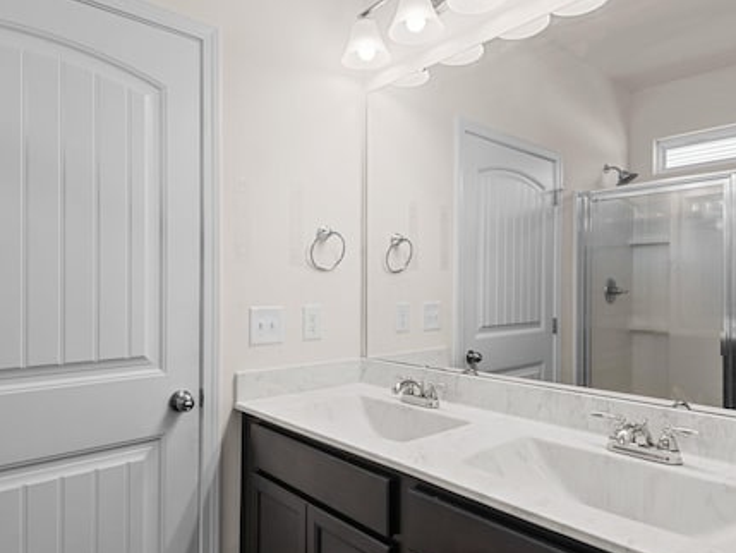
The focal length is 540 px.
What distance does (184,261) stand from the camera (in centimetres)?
157

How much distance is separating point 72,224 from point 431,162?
1122 mm

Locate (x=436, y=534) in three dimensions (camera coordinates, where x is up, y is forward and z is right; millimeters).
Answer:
(-517, 1078, 137)

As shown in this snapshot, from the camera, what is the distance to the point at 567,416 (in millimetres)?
1413

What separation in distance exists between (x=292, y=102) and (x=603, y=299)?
1.17m

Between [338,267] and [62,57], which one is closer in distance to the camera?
[62,57]

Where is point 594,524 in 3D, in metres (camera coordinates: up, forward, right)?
(-0.39, 0.85, 0.36)

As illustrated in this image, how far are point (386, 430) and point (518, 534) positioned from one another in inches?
31.6

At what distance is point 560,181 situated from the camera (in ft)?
4.85

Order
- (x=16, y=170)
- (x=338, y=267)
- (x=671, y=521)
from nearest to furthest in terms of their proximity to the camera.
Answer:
1. (x=671, y=521)
2. (x=16, y=170)
3. (x=338, y=267)

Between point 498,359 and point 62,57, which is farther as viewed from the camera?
point 498,359

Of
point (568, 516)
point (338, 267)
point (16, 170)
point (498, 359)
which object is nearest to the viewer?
point (568, 516)

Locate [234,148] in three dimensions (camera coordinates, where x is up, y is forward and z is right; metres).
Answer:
(0.40, 1.69, -0.42)

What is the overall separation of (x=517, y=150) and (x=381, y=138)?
59cm

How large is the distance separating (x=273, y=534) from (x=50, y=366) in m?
0.76

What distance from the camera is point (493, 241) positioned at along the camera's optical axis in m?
1.69

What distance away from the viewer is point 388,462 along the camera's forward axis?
1.18 metres

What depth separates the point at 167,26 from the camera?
61.2 inches

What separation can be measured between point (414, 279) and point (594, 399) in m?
0.76

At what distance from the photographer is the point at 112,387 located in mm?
1428

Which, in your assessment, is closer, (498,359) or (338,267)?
(498,359)

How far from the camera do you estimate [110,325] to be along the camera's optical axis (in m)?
1.43

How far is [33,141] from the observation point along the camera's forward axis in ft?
4.31
